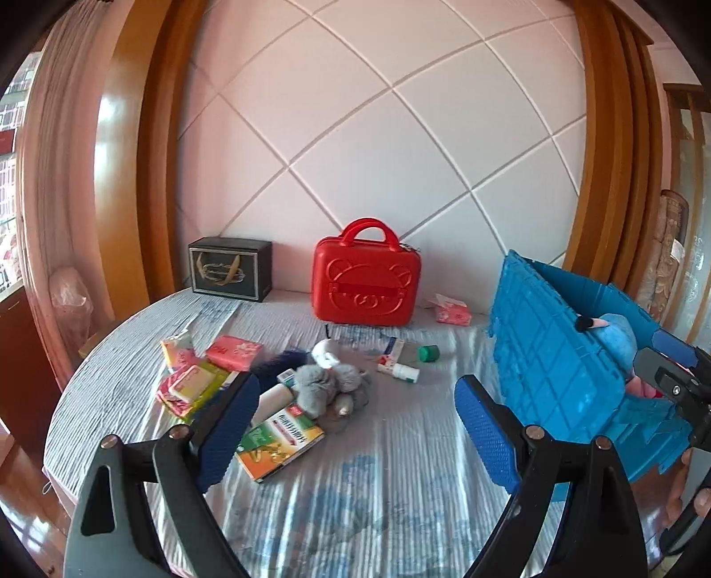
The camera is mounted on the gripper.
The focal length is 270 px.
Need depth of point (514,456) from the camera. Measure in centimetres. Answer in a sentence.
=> The camera is 6.2 centimetres from point (514,456).
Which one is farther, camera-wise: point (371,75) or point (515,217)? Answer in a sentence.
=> Point (515,217) is farther.
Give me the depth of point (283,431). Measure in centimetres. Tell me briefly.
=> Depth: 40.2 centimetres.
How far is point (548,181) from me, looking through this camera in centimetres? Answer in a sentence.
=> Its depth is about 72.0 centimetres.
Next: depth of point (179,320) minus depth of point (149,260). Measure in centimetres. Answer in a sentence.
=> I'd say -11.0 centimetres.
